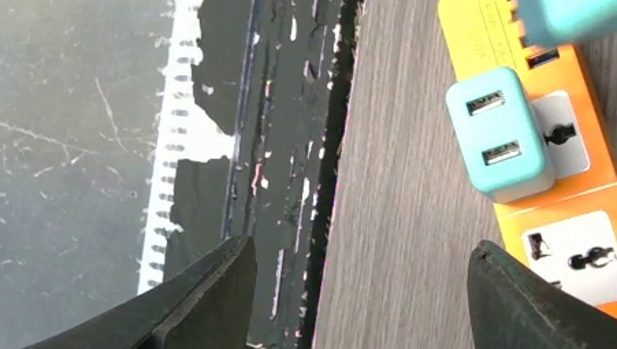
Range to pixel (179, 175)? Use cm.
37.5 centimetres
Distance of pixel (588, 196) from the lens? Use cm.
21.4 centimetres
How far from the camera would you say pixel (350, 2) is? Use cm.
32.2 centimetres
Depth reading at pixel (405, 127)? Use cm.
29.4 centimetres
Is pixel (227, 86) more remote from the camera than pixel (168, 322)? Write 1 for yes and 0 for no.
1
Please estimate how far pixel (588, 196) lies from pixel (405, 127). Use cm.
10.3 centimetres
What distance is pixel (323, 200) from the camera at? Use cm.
32.3 centimetres
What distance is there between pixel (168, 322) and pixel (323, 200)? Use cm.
23.1 centimetres
